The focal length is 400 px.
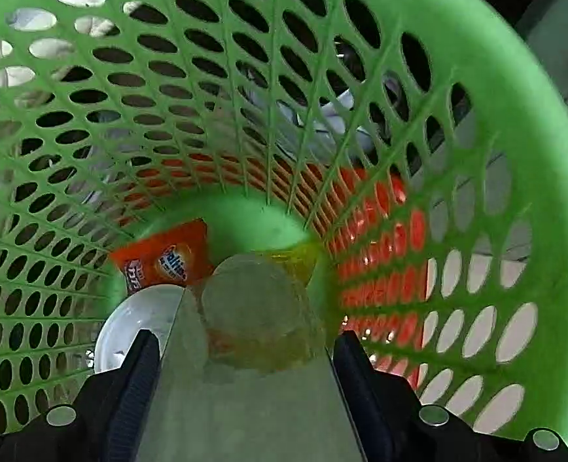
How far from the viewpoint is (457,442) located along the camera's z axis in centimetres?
6.8

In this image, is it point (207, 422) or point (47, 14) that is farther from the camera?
point (47, 14)

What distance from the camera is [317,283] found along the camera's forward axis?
1.015 ft

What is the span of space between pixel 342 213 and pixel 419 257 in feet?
0.269

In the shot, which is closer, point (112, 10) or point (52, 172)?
point (112, 10)

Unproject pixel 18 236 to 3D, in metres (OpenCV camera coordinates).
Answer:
(-0.153, 0.002, 0.198)

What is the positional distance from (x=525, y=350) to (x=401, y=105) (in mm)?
101

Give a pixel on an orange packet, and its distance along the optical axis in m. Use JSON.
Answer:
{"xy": [165, 259], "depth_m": 0.282}

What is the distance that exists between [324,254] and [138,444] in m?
0.241

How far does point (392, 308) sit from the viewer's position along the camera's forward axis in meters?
0.205

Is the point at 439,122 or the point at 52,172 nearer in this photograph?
the point at 439,122

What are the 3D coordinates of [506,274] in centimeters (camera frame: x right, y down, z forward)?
(7.3, 1.4, 11.7)

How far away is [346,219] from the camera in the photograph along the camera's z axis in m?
0.249

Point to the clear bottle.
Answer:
(250,447)

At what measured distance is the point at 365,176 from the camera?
20.0cm

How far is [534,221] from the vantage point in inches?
3.88

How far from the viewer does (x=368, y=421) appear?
85mm

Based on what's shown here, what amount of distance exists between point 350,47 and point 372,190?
0.245 feet

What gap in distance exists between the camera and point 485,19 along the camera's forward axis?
9.4 centimetres
